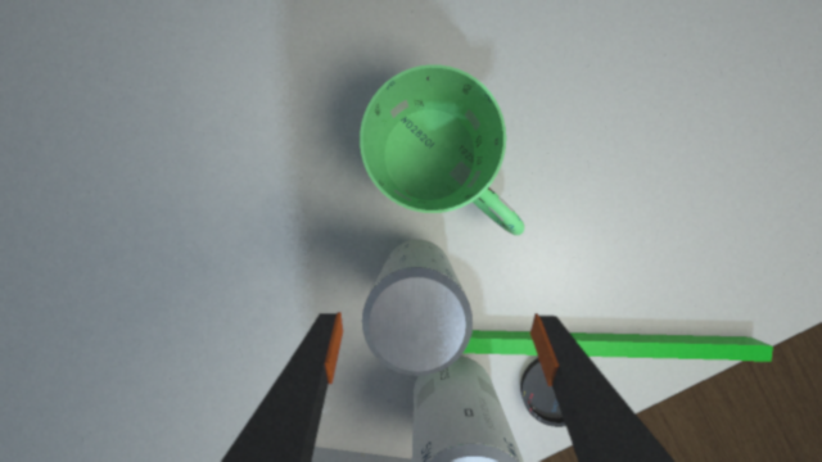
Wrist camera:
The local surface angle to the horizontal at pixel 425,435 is 90°.
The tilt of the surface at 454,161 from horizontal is 0°.
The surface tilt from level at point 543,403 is 0°.
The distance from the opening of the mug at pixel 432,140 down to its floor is 0.08 m.
